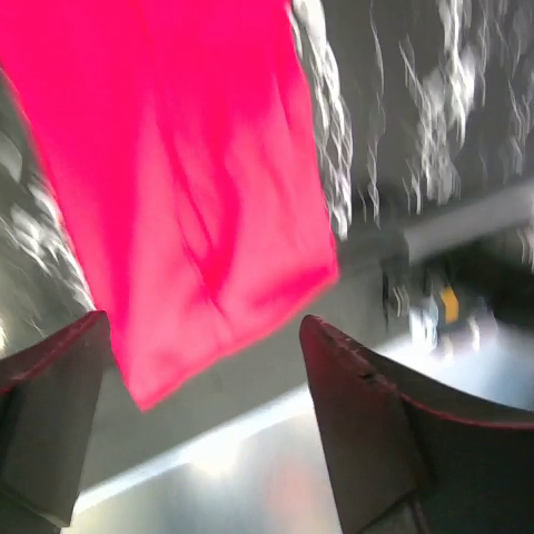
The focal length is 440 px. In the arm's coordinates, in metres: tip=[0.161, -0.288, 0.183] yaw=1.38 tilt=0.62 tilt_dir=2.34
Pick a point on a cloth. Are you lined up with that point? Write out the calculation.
Cloth: at (166, 108)
Where the gripper would land if lowered vertically: (113, 213)
Error right in the image ≈ 0.039 m
Error up in the image ≈ 0.068 m
Image right, in the arm's axes = (cos(yaw), sin(yaw)) = (cos(1.38), sin(1.38)) = (0.190, 0.982)
Image up, in the arm's axes = (-sin(yaw), cos(yaw)) = (-0.982, 0.190)
Move = error right × image right + error up × image up = 0.039 × (0.190, 0.982) + 0.068 × (-0.982, 0.190) = (-0.059, 0.051) m
Goal = tip + move = (0.161, -0.288) + (-0.059, 0.051) = (0.102, -0.237) m
Distance to move = √((-0.059)² + 0.051²) = 0.078 m
Lined up (within 0.02 m)? 0.078 ≥ 0.02, so no
